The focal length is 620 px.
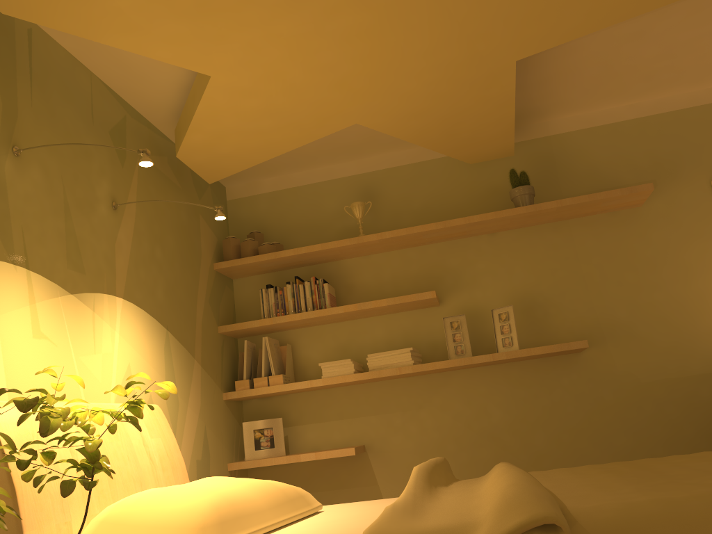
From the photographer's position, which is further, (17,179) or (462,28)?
(462,28)

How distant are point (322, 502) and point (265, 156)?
205cm

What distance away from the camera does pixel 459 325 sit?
11.8ft

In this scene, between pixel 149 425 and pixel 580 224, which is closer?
pixel 149 425

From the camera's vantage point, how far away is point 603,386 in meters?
3.51

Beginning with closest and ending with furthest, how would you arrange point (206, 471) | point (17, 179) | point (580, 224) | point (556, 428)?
point (17, 179) < point (206, 471) < point (556, 428) < point (580, 224)

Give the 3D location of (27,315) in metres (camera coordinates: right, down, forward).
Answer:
(-1.14, 0.17, 2.15)

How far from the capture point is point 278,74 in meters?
2.61

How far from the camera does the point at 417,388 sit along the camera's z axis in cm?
372

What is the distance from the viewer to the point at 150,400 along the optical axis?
2.84 metres

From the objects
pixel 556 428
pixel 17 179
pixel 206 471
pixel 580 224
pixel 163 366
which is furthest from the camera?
pixel 580 224

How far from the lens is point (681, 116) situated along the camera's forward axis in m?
3.76

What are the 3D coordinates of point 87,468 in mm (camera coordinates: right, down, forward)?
(-680, 511, 1561)

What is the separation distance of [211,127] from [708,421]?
3.05 meters

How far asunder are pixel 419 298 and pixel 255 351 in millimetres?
1128

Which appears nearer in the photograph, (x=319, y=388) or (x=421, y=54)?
(x=421, y=54)

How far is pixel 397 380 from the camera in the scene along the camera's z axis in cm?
375

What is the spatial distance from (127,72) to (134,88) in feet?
0.45

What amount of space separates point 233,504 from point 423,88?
6.44ft

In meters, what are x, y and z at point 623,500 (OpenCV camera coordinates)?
(0.65, 0.57, 1.50)

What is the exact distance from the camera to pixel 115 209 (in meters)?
2.82

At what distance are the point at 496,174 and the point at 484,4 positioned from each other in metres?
1.68

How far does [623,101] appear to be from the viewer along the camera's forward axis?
3793mm
